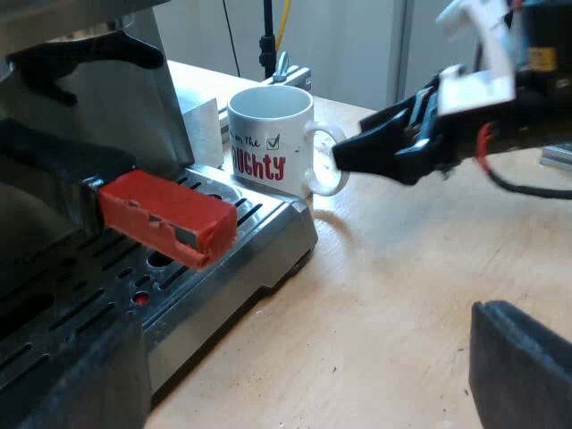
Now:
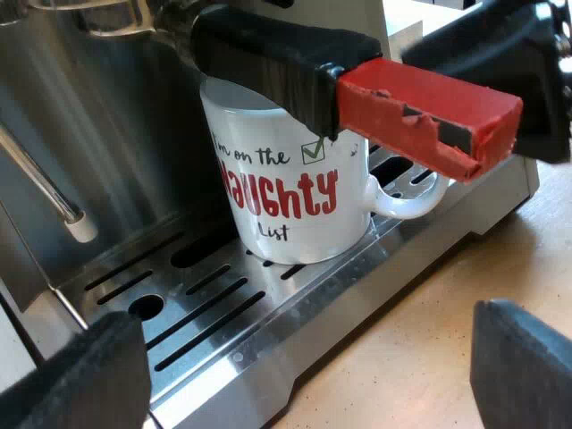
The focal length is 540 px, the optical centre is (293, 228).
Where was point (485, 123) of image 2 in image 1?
[206, 228]
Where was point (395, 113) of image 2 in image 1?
[144, 219]
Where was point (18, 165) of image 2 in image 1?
out of view
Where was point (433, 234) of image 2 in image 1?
[229, 291]
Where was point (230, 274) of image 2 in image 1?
[32, 353]
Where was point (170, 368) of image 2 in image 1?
out of view
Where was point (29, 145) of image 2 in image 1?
out of view
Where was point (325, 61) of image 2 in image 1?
[88, 176]
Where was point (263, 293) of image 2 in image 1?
hidden
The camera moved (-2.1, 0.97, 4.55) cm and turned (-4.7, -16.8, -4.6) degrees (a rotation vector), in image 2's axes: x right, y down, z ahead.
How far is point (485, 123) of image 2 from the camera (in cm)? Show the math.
Match in image 1: (206, 228)
Lens distortion: small
Without the rotation = (206, 228) rotated by (4.7, 16.8, 4.6) degrees = (367, 183)
Disparity in x = 367 - 485 = -118 px
Pixels from centre = 367 - 293 = 74 px
Depth = (focal length · move right - pixels from centre · move ahead) / disparity = (540 · (-2.1) - 74 · 4.55) / (-118) = (-1134 - 336.7) / (-118) = -1470.7 / (-118) = 12.5 cm
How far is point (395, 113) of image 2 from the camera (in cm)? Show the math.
Match in image 1: (144, 219)
Lens distortion: small
Without the rotation = (144, 219) rotated by (4.7, 16.8, 4.6) degrees = (308, 170)
Disparity in x = 308 - 395 = -87 px
Pixels from centre = 308 - 293 = 15 px
Depth = (focal length · move right - pixels from centre · move ahead) / disparity = (540 · (-2.1) - 15 · 4.55) / (-87) = (-1134 - 68.25) / (-87) = -1202.25 / (-87) = 13.8 cm
